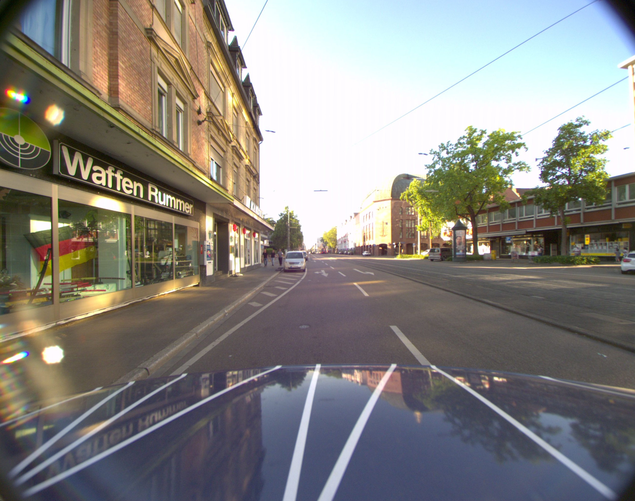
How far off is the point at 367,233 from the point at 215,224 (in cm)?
6799

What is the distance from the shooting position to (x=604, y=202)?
2146 cm

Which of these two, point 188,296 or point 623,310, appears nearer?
point 623,310

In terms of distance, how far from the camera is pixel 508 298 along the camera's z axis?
672cm

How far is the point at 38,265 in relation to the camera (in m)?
4.45

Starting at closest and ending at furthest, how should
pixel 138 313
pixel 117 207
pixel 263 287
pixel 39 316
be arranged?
1. pixel 39 316
2. pixel 117 207
3. pixel 138 313
4. pixel 263 287

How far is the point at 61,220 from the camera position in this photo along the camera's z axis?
364 inches

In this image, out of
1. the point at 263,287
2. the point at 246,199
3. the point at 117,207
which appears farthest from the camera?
the point at 246,199

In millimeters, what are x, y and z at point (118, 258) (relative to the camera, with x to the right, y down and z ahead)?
(-5063, 138, 5649)

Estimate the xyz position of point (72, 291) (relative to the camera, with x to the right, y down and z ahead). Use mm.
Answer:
(-5174, 812, 4680)

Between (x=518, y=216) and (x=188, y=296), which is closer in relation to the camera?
(x=188, y=296)

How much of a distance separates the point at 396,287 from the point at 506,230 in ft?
106

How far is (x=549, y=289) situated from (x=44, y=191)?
46.5 feet

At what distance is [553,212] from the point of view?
75.7 ft

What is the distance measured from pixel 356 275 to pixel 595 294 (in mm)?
9656

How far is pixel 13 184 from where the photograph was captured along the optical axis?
349 centimetres

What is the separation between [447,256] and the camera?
104 ft

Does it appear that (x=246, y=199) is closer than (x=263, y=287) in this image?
No

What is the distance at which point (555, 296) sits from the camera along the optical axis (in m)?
6.99

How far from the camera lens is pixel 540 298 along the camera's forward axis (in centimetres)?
677

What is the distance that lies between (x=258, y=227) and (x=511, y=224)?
111 feet

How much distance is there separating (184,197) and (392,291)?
8.60 m

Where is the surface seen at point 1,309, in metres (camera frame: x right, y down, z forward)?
(-5.44, 0.97, 3.82)
